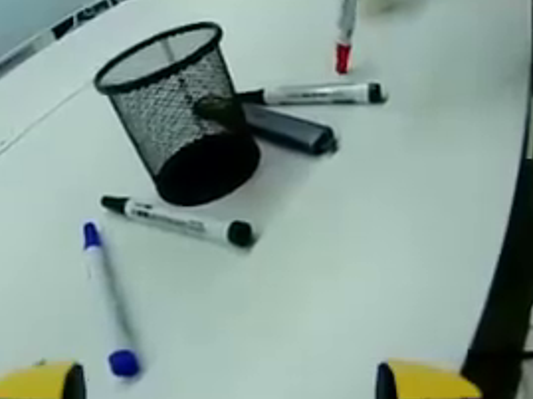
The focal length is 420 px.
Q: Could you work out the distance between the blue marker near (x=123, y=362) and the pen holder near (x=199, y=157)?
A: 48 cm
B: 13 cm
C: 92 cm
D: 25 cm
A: B
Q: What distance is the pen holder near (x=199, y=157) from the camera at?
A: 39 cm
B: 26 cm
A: B
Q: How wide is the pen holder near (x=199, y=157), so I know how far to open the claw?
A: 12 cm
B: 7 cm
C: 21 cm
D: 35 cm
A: B
